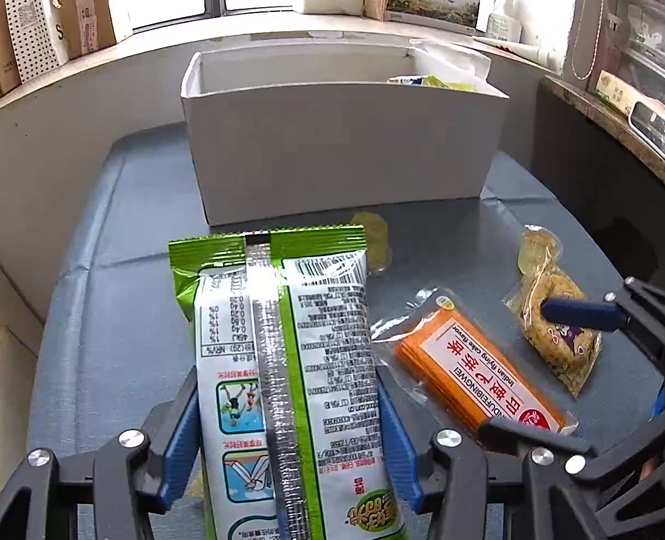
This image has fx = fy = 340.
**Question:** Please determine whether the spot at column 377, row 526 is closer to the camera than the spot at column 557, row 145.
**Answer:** yes

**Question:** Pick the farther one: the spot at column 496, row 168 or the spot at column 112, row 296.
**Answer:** spot at column 496, row 168

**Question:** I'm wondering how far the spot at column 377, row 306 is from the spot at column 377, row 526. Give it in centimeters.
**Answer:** 16.1

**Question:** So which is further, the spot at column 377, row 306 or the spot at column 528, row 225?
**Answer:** spot at column 528, row 225

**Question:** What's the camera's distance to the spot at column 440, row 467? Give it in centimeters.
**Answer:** 7.2

